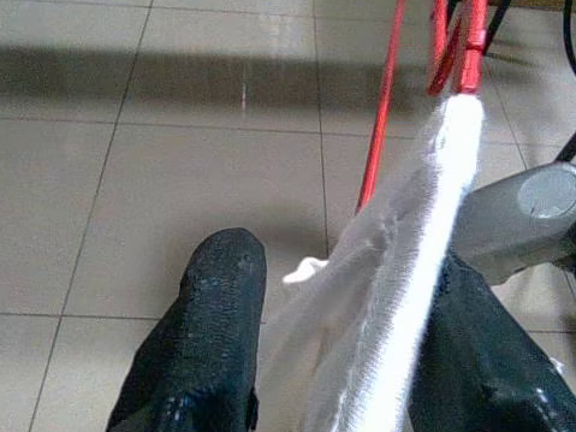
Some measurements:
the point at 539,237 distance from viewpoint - 382 millimetres
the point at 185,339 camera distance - 64 millimetres
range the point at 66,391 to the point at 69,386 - 9 millimetres
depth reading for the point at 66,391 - 877 millimetres
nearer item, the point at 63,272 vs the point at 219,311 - the point at 219,311
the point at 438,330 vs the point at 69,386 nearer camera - the point at 438,330
